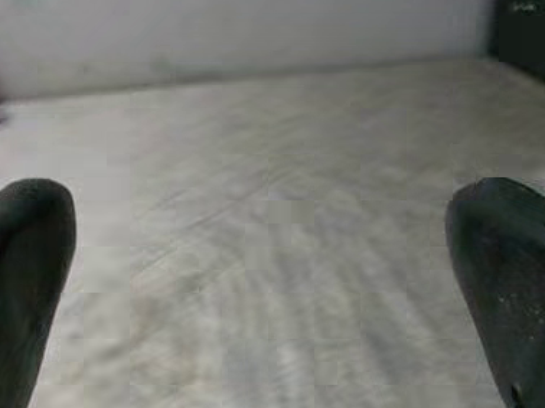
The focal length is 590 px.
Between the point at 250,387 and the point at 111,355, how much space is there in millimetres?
161

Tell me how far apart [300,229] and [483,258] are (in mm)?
758

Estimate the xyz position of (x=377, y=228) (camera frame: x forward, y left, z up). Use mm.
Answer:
(845, -146, -34)

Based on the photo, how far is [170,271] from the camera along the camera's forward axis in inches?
30.43

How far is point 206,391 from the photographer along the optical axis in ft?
1.966

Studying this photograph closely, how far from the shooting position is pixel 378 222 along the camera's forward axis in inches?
33.87

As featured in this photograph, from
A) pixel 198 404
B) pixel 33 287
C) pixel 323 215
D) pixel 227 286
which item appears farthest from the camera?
pixel 323 215

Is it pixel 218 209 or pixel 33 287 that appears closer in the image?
pixel 33 287

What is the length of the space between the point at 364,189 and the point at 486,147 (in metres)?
0.268

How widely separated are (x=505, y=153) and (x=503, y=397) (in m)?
1.015

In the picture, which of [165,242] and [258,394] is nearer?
[258,394]

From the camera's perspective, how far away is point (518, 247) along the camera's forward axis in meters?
0.081

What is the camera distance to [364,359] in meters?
0.633

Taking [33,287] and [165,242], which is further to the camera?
[165,242]

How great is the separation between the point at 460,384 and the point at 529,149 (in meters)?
0.580

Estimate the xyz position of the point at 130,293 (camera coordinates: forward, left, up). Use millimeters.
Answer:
(737, 180, -113)

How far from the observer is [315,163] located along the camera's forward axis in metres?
1.025

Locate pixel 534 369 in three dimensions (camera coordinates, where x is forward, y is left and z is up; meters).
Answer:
(0.080, -0.034, -0.021)

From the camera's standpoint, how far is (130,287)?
0.746 metres

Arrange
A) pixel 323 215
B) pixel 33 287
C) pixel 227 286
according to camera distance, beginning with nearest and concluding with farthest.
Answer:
pixel 33 287, pixel 227 286, pixel 323 215

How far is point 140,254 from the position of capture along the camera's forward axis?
0.807 meters

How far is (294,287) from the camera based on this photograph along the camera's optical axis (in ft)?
2.419

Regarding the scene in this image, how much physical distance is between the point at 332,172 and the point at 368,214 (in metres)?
0.140
